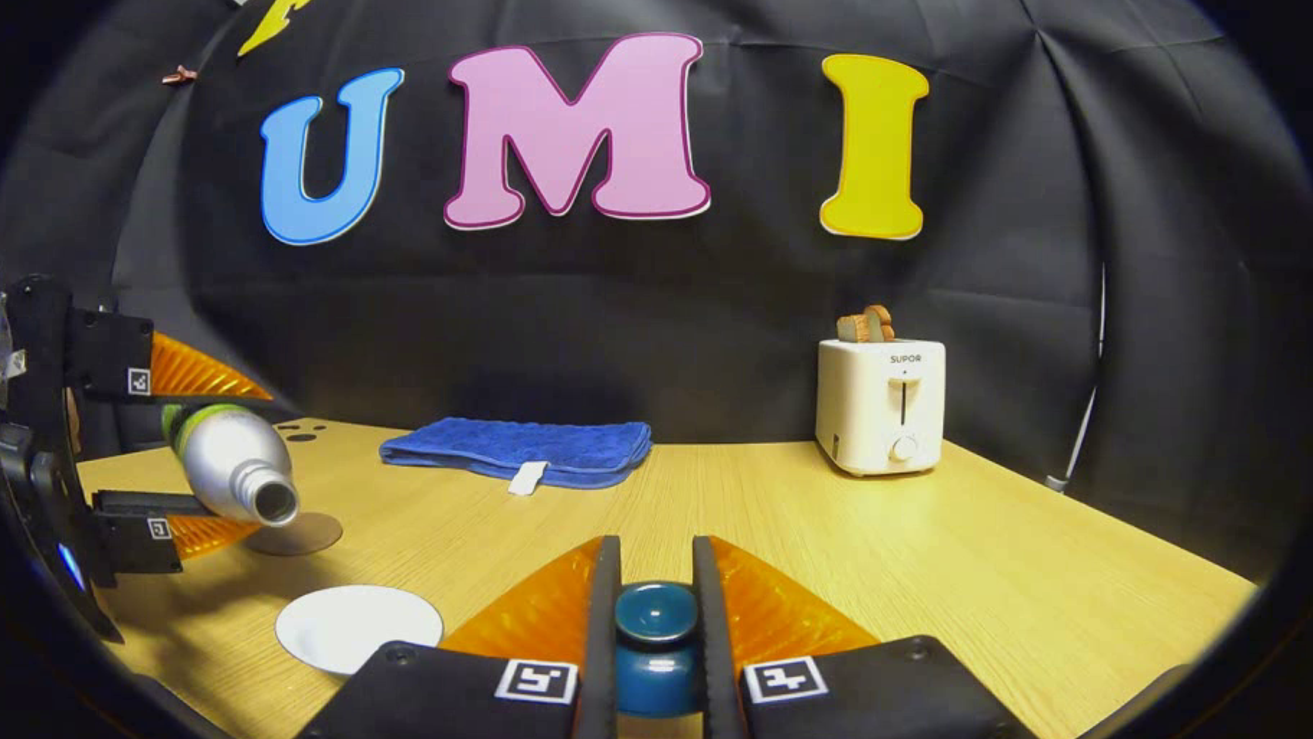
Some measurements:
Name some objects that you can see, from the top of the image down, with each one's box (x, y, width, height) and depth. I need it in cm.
1. pink letter M: [445, 33, 265, 197]; 54.0 cm
2. yellow letter I: [819, 53, 110, 188]; 56.0 cm
3. blue letter U: [261, 68, 142, 178]; 57.1 cm
4. white toaster: [816, 339, 130, 136]; 44.7 cm
5. blue towel: [380, 418, 271, 70]; 54.1 cm
6. brown round coaster: [242, 511, 101, 45]; 29.0 cm

